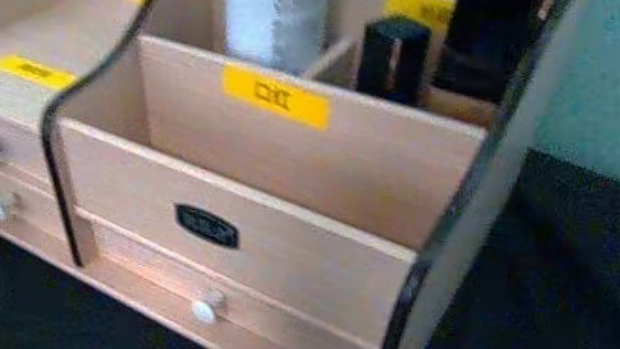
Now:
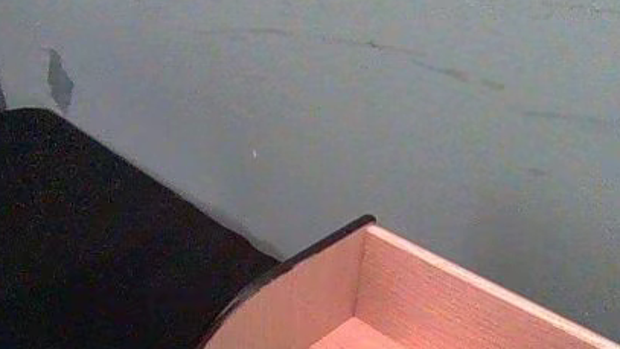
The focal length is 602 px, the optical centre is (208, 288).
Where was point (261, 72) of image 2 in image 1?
out of view
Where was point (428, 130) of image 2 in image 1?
out of view
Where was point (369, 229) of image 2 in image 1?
out of view
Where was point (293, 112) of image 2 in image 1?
out of view
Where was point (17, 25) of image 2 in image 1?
out of view
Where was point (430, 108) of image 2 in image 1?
out of view
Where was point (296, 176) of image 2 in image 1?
out of view
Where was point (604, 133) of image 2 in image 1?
out of view
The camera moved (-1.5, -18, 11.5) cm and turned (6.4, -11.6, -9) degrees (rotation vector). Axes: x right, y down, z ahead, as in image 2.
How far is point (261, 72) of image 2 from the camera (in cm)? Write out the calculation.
In image 1: out of view, so can't triangulate
Depth by eye: about 40.8 cm
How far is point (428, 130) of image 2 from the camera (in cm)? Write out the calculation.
In image 1: out of view, so can't triangulate
Depth by eye: about 32.2 cm
